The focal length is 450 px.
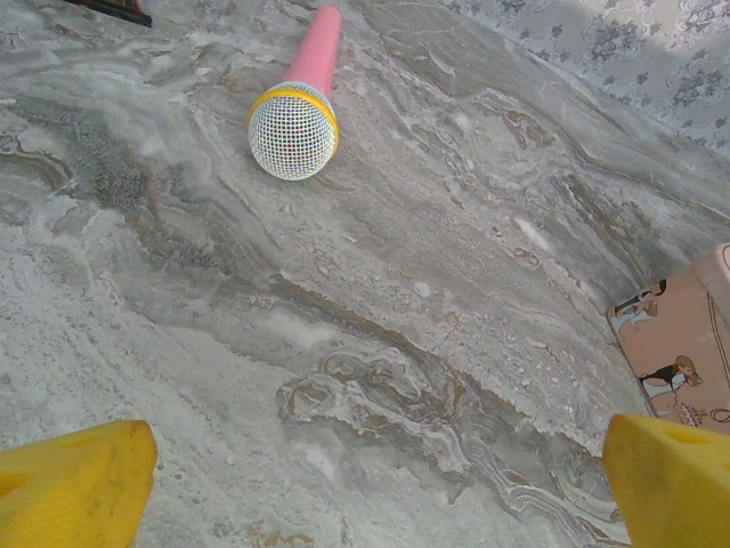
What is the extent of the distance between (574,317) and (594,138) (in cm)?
22.0

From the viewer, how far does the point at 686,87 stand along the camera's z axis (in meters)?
0.499

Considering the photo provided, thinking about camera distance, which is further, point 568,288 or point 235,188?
point 568,288

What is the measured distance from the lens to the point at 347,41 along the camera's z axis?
0.367 metres

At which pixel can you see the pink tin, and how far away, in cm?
(684, 354), 27.0 cm

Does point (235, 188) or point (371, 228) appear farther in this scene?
point (371, 228)

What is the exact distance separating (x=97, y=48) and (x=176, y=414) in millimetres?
231

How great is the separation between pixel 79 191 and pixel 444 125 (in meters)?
0.259

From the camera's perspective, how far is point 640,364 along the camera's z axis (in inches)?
11.69

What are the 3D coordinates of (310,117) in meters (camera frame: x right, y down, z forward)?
(-0.032, -0.085, 0.240)

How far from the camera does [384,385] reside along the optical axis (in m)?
0.235

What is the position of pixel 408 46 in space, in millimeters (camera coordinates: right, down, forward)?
(34, -203, 395)

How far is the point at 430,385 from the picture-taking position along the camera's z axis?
0.244m

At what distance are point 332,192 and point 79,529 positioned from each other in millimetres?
233

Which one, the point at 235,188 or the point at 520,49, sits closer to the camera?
the point at 235,188

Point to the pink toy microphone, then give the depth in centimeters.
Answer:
[294, 126], 23.6 centimeters

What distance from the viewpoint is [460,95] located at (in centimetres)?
38.7

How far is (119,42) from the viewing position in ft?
0.923

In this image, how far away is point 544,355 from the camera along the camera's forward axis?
282 mm
